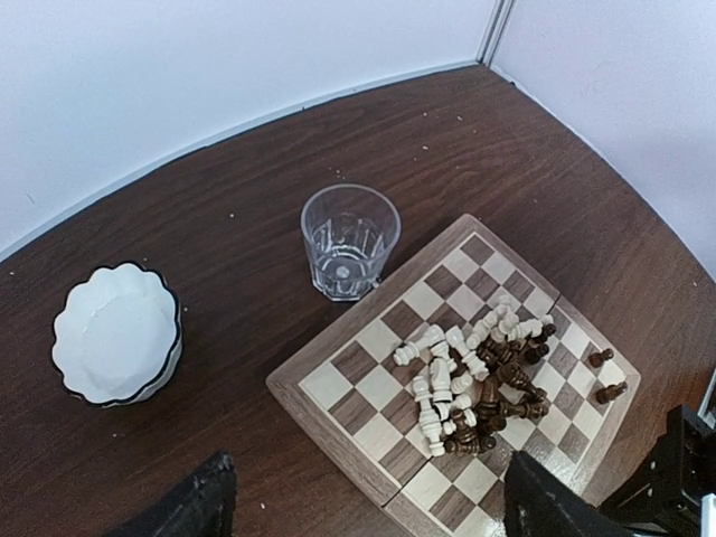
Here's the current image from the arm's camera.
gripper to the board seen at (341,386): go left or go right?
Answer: Left
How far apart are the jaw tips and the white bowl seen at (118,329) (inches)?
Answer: 13.1 inches
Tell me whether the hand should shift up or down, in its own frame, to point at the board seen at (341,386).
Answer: Down
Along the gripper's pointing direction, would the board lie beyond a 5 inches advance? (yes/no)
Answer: Yes
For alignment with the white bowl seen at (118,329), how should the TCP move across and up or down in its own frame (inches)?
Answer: Left: 9.8 inches and down: 3.5 inches
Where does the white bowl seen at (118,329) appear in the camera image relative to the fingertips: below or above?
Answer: Above
